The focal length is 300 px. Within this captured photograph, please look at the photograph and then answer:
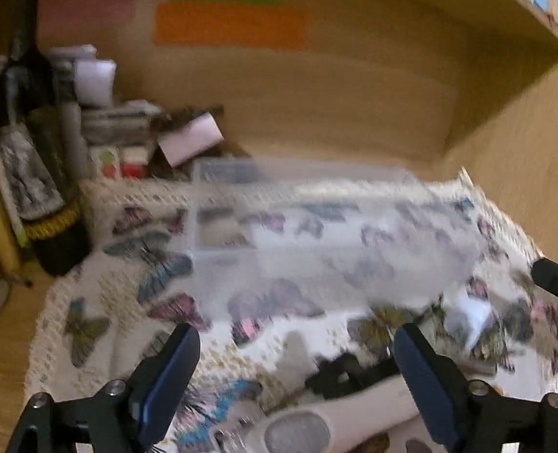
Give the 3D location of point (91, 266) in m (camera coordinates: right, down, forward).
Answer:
(-0.181, 0.035, 0.244)

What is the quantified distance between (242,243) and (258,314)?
4.05 inches

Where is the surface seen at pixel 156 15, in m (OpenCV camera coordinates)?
(-0.161, -0.275, 0.288)

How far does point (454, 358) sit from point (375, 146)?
14.86 inches

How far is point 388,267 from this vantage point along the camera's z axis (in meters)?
0.217

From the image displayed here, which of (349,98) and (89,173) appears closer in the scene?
(89,173)

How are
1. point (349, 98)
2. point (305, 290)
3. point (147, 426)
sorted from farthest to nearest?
point (349, 98) > point (305, 290) > point (147, 426)

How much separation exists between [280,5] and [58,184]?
0.342m

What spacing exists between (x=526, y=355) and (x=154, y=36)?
562mm

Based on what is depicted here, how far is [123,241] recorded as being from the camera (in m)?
0.272

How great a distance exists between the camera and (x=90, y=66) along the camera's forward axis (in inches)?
8.29

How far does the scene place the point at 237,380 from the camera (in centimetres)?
18.1

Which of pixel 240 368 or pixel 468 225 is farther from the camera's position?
pixel 468 225

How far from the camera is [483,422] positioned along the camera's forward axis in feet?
0.145

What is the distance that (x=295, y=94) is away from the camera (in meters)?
0.405

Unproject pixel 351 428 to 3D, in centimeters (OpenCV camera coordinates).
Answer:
(3.9, 11.0, 13.2)

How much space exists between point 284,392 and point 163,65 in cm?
39.3

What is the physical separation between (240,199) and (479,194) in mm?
389

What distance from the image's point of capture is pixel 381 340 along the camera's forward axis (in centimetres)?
22.1

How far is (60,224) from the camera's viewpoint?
22.2 cm

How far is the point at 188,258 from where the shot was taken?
273 millimetres

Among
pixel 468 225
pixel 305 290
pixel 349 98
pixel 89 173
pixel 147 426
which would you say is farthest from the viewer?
pixel 349 98
